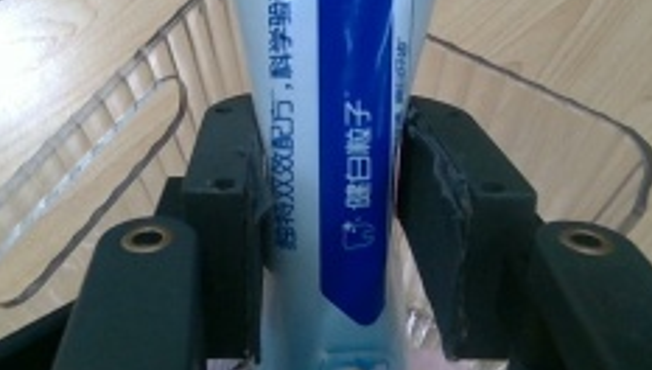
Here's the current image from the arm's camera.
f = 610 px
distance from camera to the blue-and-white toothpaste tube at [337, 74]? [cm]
approximately 8.8 cm
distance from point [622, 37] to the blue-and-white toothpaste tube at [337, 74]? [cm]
approximately 23.2 cm
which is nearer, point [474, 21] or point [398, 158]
point [398, 158]
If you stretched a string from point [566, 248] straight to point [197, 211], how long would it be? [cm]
approximately 4.6 cm
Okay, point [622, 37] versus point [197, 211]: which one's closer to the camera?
point [197, 211]
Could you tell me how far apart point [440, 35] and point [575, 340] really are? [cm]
approximately 22.7 cm
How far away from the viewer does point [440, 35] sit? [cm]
approximately 27.6 cm
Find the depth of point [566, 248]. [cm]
approximately 7.7 cm
